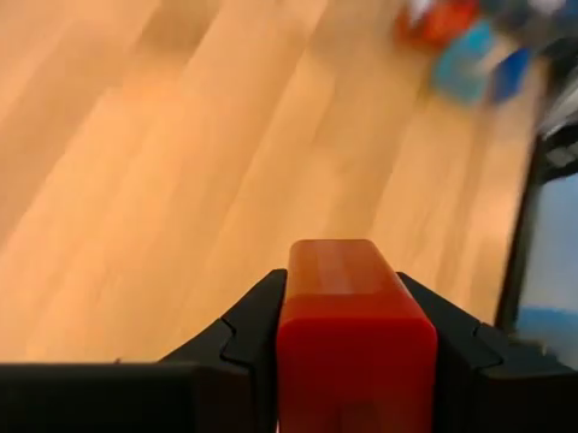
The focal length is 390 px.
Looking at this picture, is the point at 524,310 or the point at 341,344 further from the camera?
the point at 524,310

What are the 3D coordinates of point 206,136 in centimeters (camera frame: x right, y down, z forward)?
(-7.6, -7.4, 36.4)

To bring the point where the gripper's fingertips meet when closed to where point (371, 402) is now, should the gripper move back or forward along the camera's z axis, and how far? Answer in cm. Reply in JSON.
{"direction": "back", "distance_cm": 4.2}

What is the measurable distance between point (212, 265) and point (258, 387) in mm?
287

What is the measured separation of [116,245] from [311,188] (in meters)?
0.186

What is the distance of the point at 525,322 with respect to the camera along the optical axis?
1.618 ft

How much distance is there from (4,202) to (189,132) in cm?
15.4

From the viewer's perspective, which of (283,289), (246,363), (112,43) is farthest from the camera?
(112,43)

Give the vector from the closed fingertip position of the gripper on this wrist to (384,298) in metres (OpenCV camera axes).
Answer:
(0.005, -0.005, -0.036)

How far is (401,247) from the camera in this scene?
16.40 inches

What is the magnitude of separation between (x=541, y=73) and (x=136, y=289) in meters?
0.607

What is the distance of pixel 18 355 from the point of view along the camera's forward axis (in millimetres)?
284

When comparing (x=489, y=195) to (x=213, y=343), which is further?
(x=489, y=195)

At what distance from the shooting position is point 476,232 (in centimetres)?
45.9

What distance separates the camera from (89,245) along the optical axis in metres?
0.313

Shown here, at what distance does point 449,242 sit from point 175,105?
32.8 cm

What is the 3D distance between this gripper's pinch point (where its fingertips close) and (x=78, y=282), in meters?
0.266

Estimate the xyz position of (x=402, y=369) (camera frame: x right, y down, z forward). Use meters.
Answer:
(0.020, 0.026, 0.066)

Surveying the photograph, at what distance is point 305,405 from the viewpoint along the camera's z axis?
6.8cm

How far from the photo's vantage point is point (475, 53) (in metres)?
0.493

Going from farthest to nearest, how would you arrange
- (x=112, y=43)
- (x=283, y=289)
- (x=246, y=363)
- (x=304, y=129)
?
(x=304, y=129) → (x=112, y=43) → (x=283, y=289) → (x=246, y=363)

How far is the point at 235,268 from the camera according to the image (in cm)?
35.0

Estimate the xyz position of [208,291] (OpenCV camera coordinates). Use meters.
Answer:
(-0.069, 0.065, 0.339)

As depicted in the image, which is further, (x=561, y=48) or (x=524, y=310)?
(x=561, y=48)

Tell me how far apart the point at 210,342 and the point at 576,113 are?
24.30 inches

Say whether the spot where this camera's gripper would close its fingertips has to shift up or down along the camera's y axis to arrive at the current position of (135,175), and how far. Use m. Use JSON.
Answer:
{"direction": "up", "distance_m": 0.056}

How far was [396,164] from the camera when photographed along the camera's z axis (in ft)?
1.428
